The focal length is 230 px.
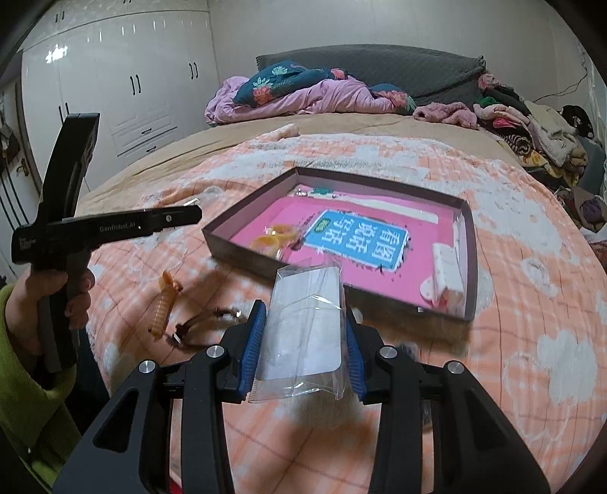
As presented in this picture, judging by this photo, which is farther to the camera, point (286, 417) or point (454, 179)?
point (454, 179)

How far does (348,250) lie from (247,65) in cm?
279.9

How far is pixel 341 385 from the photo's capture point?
81 mm

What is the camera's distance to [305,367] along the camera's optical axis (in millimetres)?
83

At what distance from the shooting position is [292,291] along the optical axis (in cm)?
11.9

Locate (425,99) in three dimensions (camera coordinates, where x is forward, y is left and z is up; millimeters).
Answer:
(1393, -1001, 1214)

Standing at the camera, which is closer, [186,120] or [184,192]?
[184,192]

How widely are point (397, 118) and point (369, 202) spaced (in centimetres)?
108.8

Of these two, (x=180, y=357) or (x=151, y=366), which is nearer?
(x=151, y=366)

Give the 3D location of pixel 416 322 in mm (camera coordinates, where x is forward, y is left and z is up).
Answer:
(169, -95, -60)

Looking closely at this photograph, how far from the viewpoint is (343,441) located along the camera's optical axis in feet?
0.41

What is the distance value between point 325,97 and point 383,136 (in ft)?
2.68

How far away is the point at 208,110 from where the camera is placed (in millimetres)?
1443

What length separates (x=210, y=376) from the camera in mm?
61

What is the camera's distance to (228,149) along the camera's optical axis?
78.1cm

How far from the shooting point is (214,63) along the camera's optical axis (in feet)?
6.76

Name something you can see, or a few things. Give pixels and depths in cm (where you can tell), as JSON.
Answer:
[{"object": "peach spiral hair tie", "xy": [161, 308]}, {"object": "blank white card", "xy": [304, 334], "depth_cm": 9.3}, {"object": "pale clip", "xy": [446, 279], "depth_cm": 17.1}, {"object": "shallow dark-walled box", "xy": [243, 243]}]

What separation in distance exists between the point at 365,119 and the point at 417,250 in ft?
3.54
